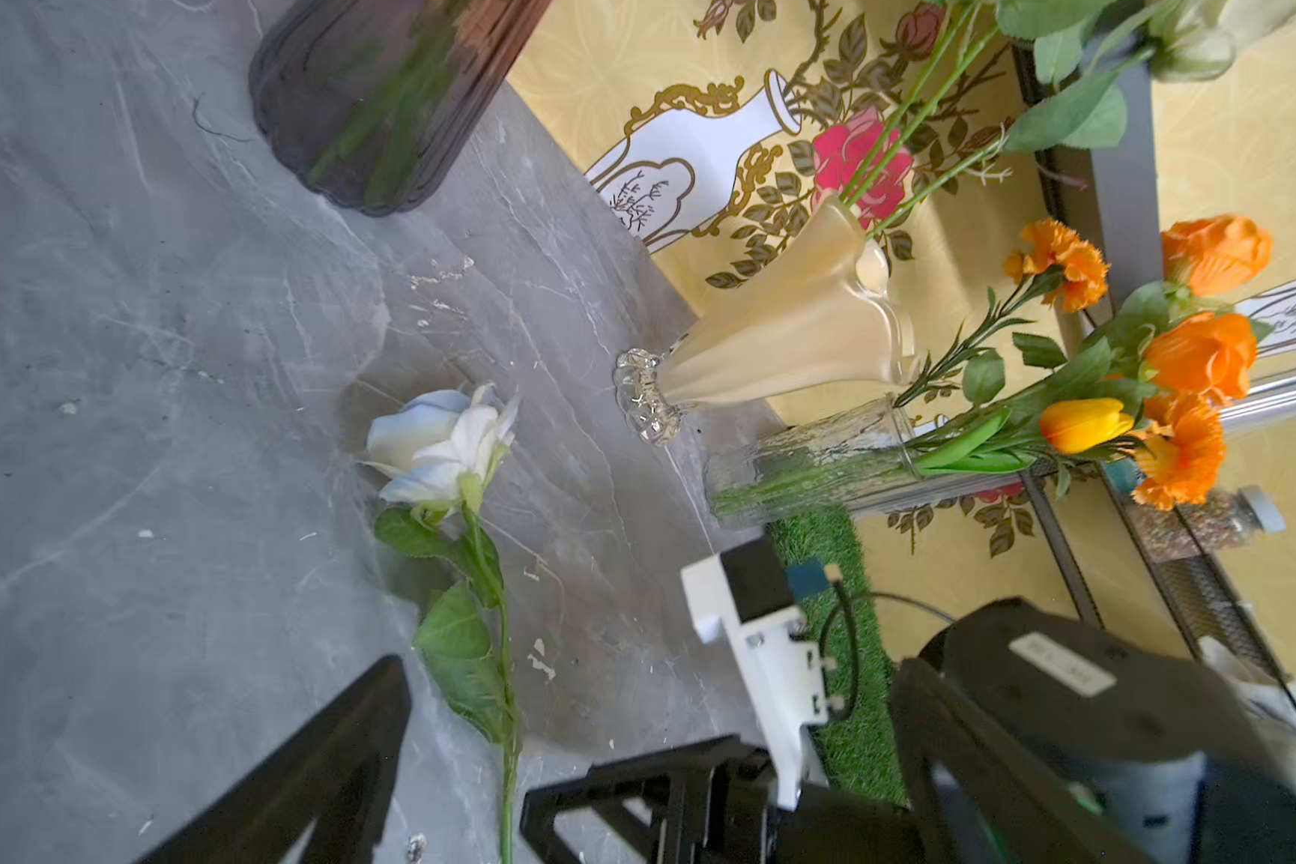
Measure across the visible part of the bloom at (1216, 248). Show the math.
Real size ~ 5.6 cm
Edge pixels: (1212, 218), (1224, 291)
Size in pixels = sqrt((1224 - 1212)**2 + (291 - 218)**2) = 74 px
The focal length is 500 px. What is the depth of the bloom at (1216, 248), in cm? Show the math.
Depth = focal length * real size / size in pixels = 500 * 5.6 / 74 = 37.8 cm
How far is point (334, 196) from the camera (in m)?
0.287
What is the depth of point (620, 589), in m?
0.376
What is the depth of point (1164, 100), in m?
0.464
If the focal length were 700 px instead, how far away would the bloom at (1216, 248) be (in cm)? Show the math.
Depth = focal length * real size / size in pixels = 700 * 5.6 / 74 = 53.0 cm
